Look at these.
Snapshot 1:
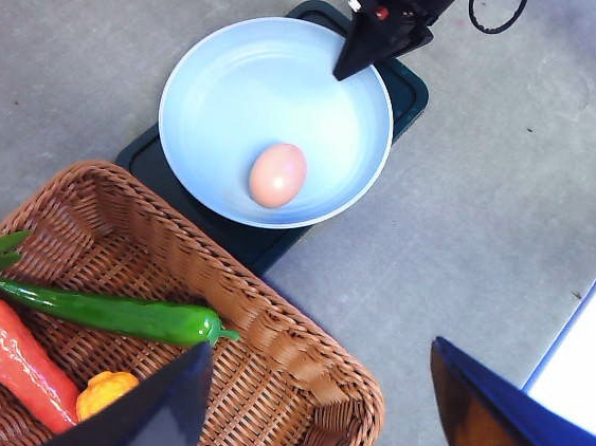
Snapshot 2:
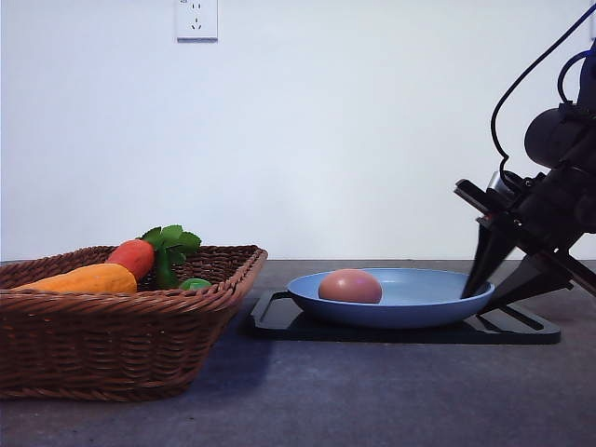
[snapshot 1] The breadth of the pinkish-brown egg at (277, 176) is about 0.048 metres.
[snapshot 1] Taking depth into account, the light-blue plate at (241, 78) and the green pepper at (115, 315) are 0.244 metres apart.
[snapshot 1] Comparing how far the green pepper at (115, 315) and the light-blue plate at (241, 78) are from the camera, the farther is the light-blue plate.
